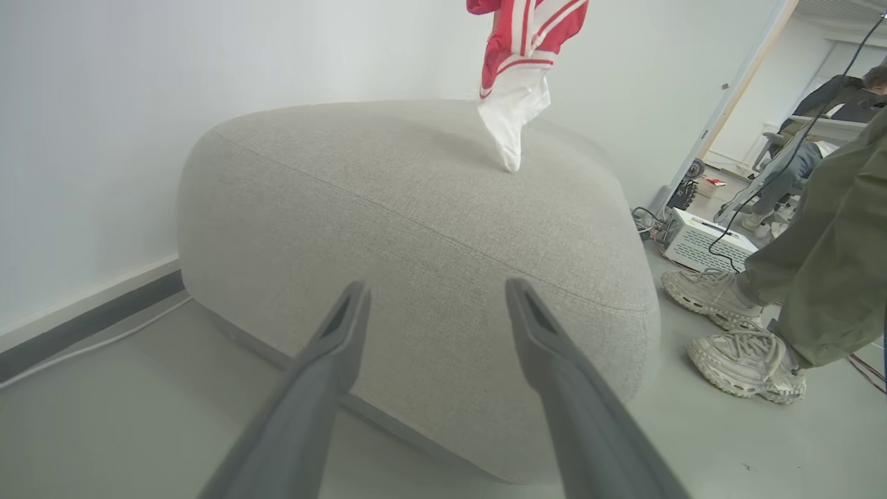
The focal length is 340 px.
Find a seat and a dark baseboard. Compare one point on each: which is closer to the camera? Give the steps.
Seat: at (416, 221), depth ≈ 30.7 cm
Dark baseboard: at (82, 326), depth ≈ 45.7 cm
Compare the depths: 30.7 < 45.7
Closer to the camera: seat
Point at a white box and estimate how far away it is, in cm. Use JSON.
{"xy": [703, 238], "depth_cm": 122.6}
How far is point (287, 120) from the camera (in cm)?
39.2
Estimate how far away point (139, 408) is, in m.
0.410
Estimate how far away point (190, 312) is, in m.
0.553
